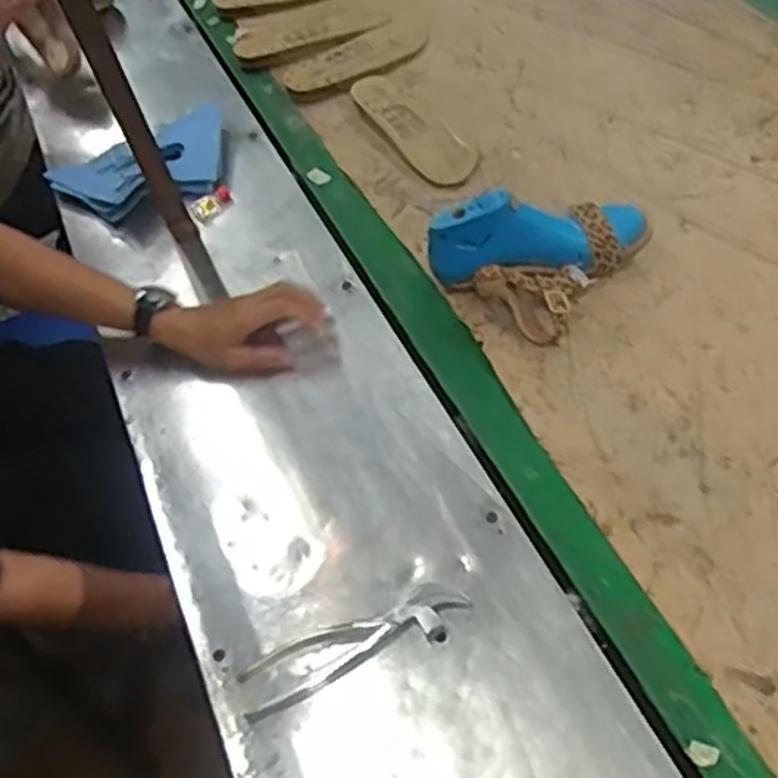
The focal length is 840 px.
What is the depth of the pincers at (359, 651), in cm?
69.3
